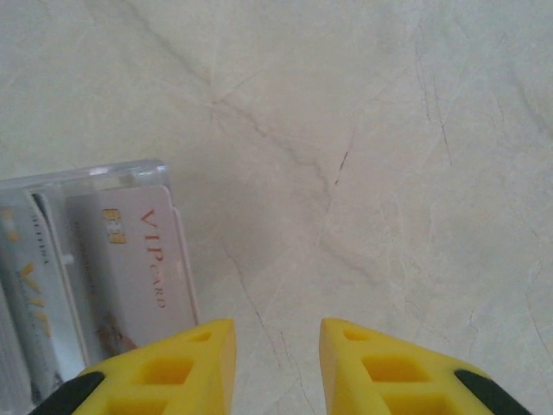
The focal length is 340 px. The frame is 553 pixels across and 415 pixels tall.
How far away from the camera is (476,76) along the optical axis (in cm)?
17.8

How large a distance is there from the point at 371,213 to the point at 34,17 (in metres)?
0.175

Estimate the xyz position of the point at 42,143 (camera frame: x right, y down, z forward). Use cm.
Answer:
(-9.9, -2.8, 14.5)

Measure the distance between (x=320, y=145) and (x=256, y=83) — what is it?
4.3 centimetres

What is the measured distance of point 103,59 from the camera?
145 mm

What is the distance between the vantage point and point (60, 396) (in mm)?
57

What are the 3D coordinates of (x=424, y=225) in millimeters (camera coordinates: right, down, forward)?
(83, 9, 184)

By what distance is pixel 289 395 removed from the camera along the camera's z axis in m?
0.182

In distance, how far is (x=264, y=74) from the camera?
0.158 metres

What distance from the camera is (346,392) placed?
0.209 ft

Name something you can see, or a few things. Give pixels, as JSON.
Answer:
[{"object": "clear plastic sleeve", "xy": [95, 175]}, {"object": "thin rectangular credit cards", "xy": [130, 268]}]

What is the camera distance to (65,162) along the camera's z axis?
148 millimetres

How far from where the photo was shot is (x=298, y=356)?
0.180 metres

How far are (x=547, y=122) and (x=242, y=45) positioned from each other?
6.84 inches

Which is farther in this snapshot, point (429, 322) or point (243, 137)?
point (429, 322)

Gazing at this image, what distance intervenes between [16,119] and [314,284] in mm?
155

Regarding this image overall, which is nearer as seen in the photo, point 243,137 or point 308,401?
point 243,137

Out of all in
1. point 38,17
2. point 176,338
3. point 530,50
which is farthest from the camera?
point 530,50
